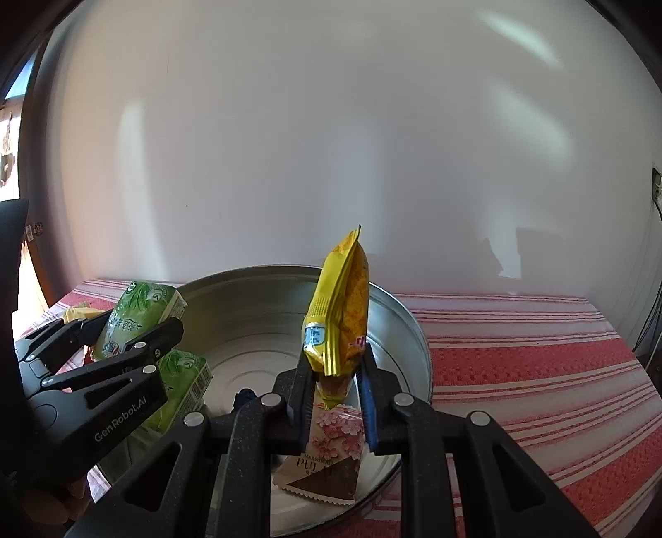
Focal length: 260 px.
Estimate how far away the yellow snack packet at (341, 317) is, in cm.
10.7
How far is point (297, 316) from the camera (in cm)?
29.6
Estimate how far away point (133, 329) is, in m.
0.127
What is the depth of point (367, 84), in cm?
24.3
